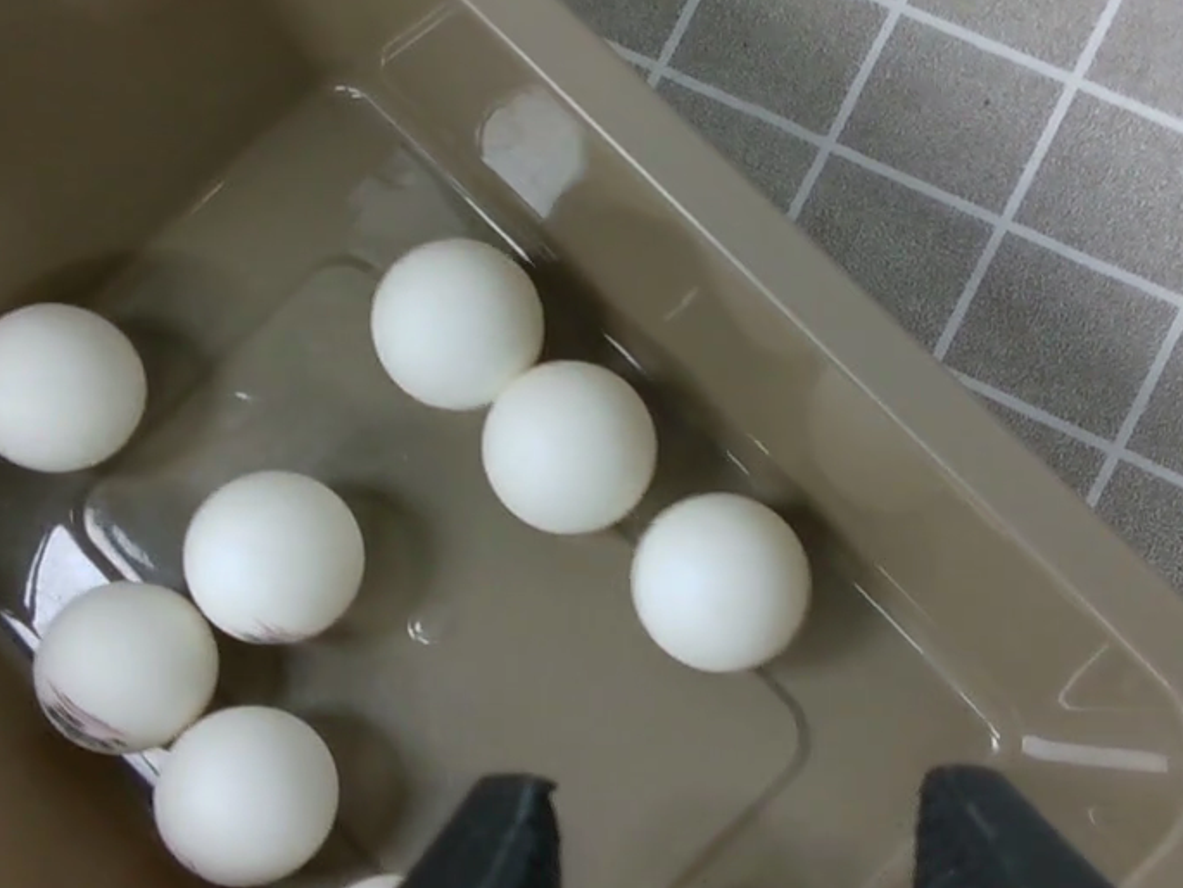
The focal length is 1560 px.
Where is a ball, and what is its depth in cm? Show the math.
Pixel: (249, 771)
Edge pixels: (154, 797), (337, 797)
Size in pixels = 337 − 154 = 183 px
Real size ≈ 3.9 cm
Depth = focal length × real size / size in pixels = 1560 × 3.9 / 183 = 33.2 cm
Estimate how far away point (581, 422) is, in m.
0.349
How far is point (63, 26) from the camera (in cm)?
32.4
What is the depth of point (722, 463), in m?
0.384
